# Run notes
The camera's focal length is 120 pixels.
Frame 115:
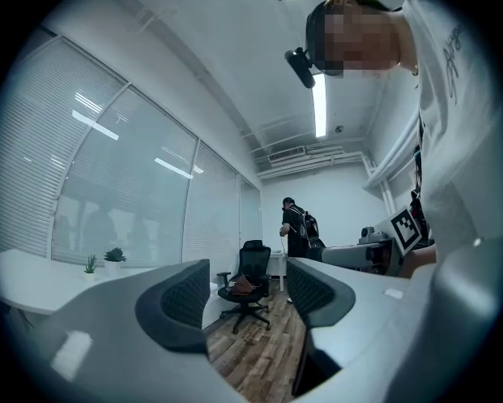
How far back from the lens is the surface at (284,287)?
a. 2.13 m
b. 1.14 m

a. 2.13 m

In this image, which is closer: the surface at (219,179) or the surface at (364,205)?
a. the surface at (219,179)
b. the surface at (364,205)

a. the surface at (219,179)

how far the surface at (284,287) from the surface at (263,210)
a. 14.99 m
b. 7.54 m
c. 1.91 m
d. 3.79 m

c. 1.91 m

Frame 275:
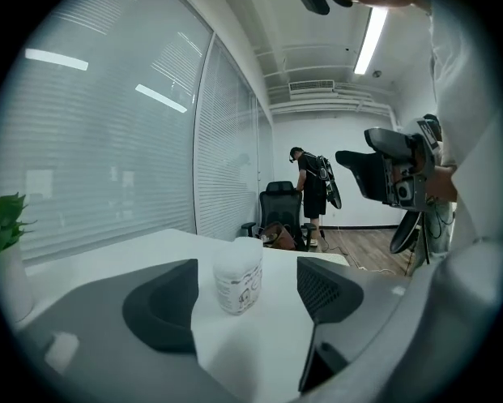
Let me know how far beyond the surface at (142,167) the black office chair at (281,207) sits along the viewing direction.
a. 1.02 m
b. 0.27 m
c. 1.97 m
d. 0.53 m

a. 1.02 m

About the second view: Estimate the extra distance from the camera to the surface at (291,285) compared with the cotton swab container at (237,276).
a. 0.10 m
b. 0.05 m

b. 0.05 m

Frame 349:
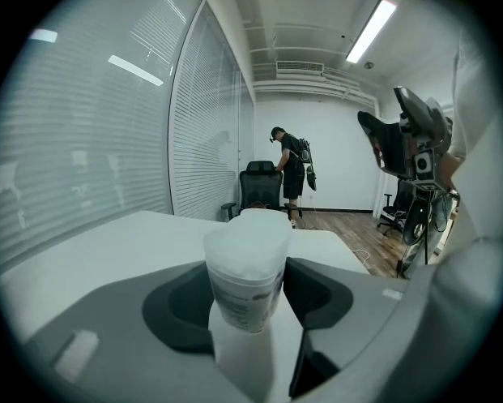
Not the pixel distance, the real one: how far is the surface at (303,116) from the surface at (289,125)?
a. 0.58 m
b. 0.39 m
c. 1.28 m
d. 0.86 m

b. 0.39 m

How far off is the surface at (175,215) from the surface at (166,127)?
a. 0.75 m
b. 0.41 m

b. 0.41 m

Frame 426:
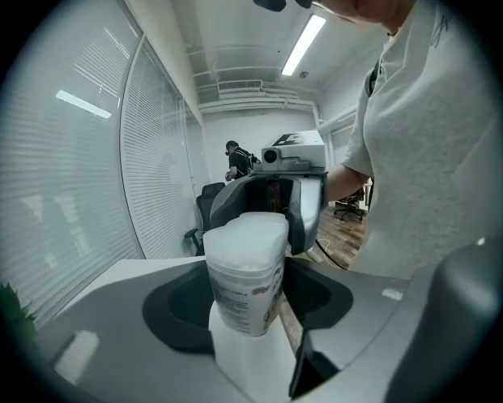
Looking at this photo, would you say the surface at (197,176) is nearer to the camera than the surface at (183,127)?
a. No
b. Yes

a. No

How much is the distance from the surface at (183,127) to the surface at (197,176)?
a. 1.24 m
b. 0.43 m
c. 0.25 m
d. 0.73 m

d. 0.73 m

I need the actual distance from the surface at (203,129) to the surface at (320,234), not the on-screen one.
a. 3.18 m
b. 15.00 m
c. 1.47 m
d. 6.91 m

a. 3.18 m

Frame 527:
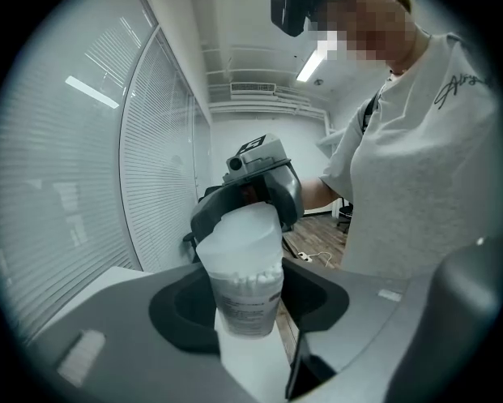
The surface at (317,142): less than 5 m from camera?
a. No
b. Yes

b. Yes

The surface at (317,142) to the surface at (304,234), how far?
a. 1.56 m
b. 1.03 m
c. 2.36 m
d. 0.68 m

c. 2.36 m

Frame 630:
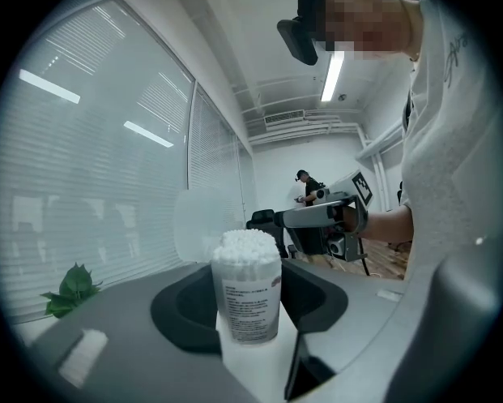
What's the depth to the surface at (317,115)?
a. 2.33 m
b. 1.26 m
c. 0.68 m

a. 2.33 m

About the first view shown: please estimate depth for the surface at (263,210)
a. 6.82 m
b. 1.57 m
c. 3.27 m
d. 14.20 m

c. 3.27 m

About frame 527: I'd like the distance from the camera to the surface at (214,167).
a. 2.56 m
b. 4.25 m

a. 2.56 m

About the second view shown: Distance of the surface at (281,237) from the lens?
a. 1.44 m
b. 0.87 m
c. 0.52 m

b. 0.87 m

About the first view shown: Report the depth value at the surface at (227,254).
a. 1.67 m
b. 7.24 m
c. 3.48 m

a. 1.67 m

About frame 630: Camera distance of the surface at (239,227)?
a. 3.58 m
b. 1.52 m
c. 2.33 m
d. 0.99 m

b. 1.52 m

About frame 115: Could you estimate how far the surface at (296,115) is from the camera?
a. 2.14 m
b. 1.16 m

a. 2.14 m

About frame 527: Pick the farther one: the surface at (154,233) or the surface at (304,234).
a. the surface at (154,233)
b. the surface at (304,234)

b. the surface at (304,234)

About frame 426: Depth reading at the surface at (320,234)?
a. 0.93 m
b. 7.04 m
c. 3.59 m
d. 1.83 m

d. 1.83 m

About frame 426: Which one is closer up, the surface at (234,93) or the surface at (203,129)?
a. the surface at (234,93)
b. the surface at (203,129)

a. the surface at (234,93)

